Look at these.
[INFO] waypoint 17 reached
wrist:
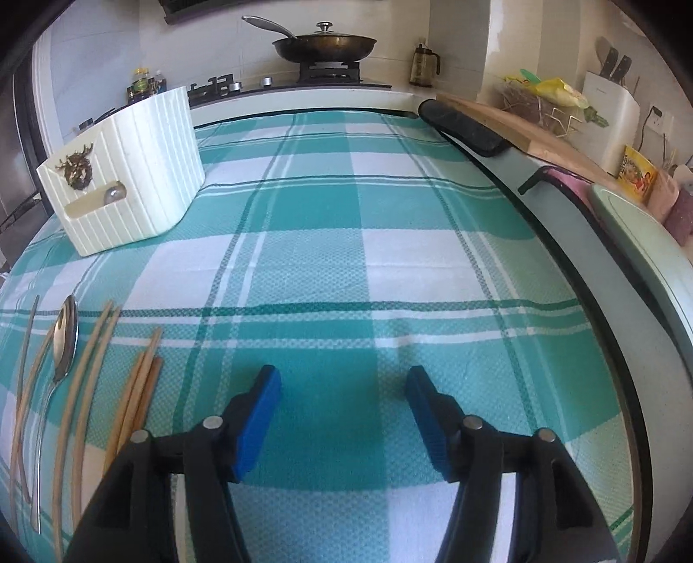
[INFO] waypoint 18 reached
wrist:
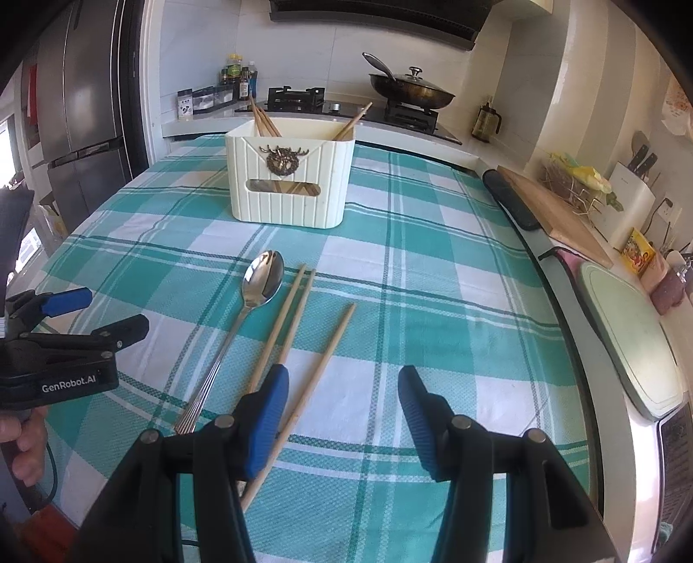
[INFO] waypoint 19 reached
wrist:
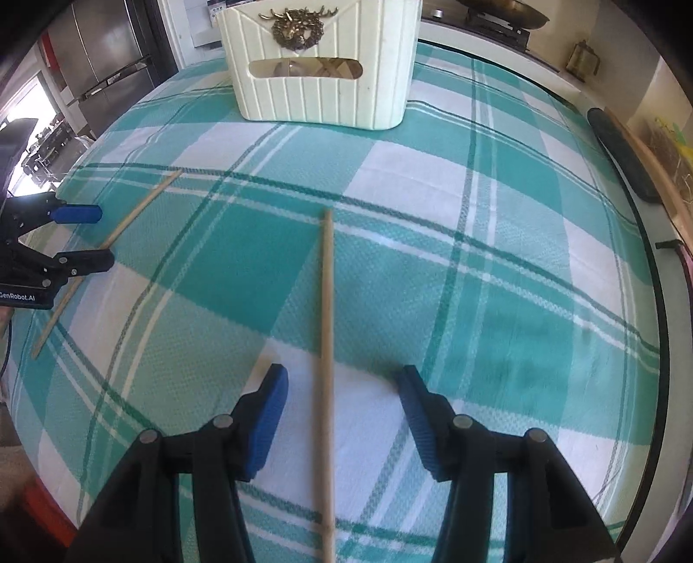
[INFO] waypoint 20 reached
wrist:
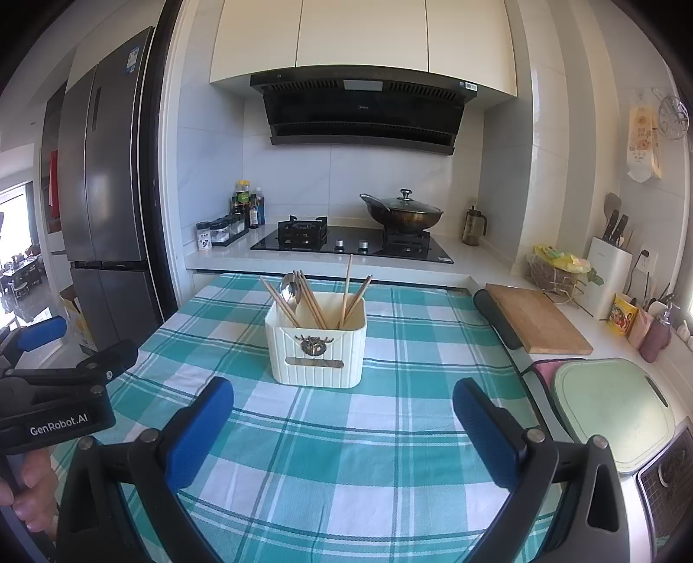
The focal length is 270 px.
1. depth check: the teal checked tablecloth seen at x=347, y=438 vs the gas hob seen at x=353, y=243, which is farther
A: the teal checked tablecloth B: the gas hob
B
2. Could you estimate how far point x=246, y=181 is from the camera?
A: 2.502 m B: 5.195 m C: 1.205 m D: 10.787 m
C
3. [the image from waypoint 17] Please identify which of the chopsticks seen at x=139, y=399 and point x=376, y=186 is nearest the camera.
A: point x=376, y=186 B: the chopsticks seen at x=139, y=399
B
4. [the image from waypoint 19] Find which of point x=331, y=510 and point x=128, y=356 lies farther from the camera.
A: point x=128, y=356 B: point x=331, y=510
A
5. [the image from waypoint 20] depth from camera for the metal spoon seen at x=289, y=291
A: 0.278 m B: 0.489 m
B
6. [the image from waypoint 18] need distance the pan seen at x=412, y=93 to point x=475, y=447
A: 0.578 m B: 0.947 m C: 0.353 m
B
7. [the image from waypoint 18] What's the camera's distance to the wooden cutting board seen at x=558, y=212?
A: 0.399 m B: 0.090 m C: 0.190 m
A
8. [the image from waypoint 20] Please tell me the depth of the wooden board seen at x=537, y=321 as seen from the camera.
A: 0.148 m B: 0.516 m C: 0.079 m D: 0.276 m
B
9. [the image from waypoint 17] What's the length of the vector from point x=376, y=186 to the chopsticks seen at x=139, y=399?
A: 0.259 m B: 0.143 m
A
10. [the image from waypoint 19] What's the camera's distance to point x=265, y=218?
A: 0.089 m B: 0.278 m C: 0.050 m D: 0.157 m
D
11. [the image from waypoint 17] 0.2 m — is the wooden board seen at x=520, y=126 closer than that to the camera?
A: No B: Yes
A
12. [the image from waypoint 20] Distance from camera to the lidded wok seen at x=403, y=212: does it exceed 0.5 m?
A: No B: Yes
B
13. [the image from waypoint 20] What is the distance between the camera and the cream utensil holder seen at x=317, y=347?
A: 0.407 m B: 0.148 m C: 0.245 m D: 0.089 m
A
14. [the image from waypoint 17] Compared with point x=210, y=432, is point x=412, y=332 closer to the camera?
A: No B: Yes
A
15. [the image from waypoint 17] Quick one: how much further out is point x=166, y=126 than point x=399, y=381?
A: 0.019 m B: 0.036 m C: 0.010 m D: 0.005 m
B
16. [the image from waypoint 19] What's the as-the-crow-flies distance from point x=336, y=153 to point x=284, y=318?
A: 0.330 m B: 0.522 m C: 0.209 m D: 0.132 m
D
